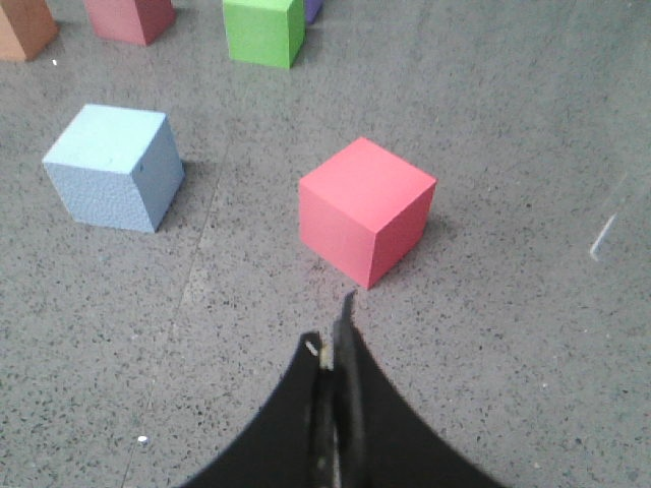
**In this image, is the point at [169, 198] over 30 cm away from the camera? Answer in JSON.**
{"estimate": true}

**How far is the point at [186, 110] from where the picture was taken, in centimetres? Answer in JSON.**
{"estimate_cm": 44}

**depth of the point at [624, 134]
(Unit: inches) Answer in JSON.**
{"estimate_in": 17}

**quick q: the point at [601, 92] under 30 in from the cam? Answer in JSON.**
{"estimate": true}

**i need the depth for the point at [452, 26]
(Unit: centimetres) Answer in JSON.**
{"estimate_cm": 55}

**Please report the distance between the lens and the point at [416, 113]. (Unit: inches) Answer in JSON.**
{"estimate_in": 18}

